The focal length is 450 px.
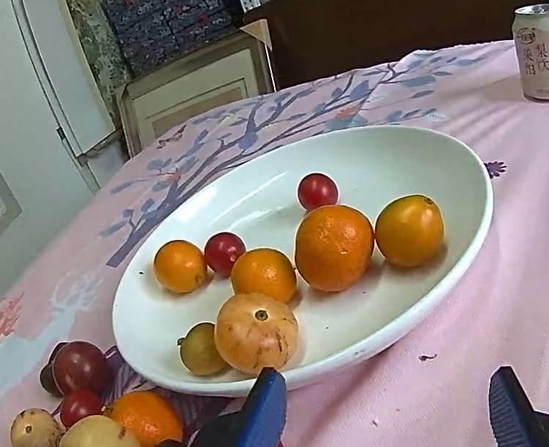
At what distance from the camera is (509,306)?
19.3 centimetres

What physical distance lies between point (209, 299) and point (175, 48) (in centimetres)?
146.0

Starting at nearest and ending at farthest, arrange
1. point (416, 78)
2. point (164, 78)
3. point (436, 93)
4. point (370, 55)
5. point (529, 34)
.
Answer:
point (529, 34) → point (436, 93) → point (416, 78) → point (370, 55) → point (164, 78)

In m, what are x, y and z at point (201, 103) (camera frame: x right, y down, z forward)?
(-0.249, -0.384, 1.421)

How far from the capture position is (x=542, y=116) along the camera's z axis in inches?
13.33

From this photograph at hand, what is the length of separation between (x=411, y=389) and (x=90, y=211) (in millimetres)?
546

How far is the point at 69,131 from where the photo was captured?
148.5 cm

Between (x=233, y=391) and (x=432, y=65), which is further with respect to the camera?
(x=432, y=65)

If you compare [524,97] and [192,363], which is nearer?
[192,363]

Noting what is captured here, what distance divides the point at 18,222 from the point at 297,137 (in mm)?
1180

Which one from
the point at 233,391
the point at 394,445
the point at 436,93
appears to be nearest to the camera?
the point at 394,445

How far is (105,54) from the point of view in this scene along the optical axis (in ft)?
5.232

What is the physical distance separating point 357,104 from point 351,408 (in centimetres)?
41.7

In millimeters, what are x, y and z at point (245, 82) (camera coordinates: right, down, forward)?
(-101, -424, 1327)

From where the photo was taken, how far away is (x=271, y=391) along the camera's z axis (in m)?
0.110

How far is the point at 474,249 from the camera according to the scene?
19.1 centimetres

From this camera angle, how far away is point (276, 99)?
66.8cm

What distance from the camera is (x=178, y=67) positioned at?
1.420 m

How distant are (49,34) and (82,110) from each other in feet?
1.058

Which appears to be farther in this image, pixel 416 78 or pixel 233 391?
pixel 416 78

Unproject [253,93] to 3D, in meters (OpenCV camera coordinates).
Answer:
(-0.076, -0.390, 1.329)

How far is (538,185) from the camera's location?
0.855 ft

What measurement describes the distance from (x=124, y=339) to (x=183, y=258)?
7.3cm
